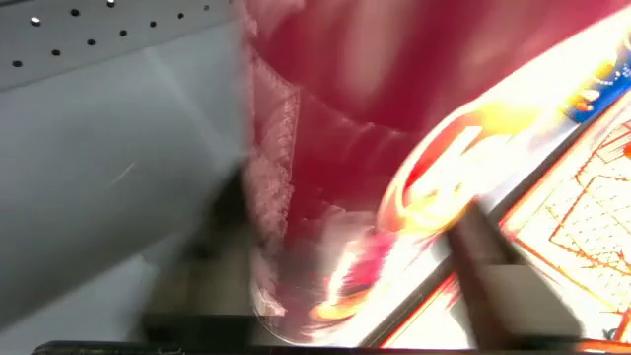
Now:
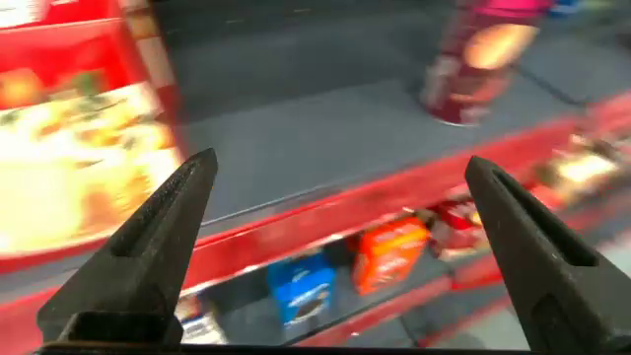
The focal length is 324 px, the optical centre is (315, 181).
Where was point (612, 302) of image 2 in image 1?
on the gripper
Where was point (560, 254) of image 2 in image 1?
on the gripper
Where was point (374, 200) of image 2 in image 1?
out of view
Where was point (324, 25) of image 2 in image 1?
[69, 83]
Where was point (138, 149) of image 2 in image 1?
out of view
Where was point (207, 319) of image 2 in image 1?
out of view
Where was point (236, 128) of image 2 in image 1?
out of view
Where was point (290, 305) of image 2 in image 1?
out of view
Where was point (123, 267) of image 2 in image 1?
on the gripper
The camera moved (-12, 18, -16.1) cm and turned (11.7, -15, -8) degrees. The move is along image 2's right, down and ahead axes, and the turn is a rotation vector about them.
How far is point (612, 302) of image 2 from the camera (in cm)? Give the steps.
Match in image 1: it moves with the camera, so can't triangulate
Depth by eye ≈ 6.8 cm
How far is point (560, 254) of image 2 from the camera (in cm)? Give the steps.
Match in image 1: it moves with the camera, so can't triangulate
Depth by eye ≈ 8.1 cm
